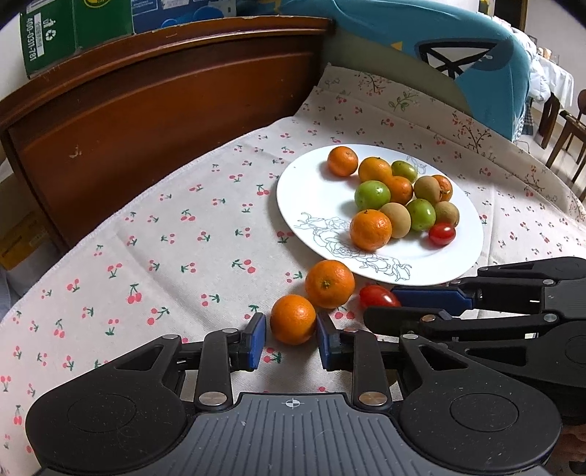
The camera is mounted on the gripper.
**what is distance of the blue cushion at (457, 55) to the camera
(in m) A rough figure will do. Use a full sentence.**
The blue cushion at (457, 55) sits 0.23 m from the camera.

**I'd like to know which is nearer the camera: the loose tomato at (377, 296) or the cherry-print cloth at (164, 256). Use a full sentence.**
Of the loose tomato at (377, 296) and the cherry-print cloth at (164, 256), the one in front from the camera's view is the loose tomato.

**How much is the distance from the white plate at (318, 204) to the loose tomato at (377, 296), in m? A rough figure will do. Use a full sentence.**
The 3D distance between the white plate at (318, 204) and the loose tomato at (377, 296) comes to 0.11 m.

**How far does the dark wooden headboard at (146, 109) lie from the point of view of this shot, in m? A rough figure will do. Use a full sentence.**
The dark wooden headboard at (146, 109) has a depth from the camera of 0.24 m.

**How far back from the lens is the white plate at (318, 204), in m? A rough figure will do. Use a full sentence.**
The z-distance from the camera to the white plate at (318, 204) is 0.24 m.

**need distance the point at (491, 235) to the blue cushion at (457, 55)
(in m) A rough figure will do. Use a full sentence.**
The vector from the point at (491, 235) to the blue cushion at (457, 55) has a length of 0.23 m.

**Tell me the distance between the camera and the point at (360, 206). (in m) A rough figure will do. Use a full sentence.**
Judging by eye, the point at (360, 206) is 0.23 m from the camera.

